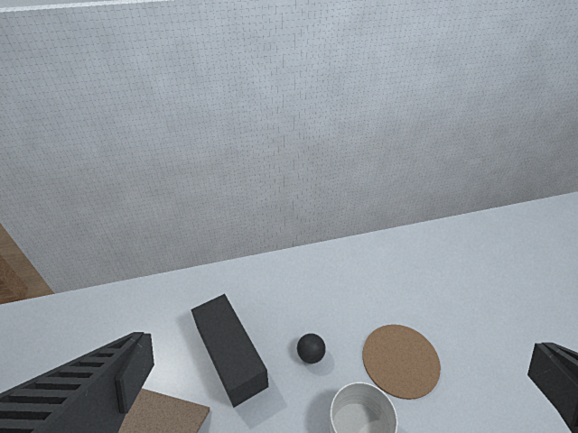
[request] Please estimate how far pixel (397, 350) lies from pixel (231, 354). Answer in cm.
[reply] 20.7
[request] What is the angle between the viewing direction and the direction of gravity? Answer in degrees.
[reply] 46
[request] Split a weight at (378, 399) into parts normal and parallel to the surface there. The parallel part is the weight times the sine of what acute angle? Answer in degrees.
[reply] 87
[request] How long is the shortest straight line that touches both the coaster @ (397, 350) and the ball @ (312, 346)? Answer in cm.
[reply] 4.9
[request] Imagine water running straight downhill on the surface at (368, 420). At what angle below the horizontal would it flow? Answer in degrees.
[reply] 0
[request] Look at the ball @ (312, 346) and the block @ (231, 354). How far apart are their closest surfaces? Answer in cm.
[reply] 4.6
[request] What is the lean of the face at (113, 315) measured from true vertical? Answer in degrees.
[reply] 90
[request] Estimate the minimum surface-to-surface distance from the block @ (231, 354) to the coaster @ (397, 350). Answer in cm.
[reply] 11.9
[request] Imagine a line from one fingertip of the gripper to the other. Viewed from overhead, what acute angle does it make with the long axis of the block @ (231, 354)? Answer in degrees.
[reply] 58
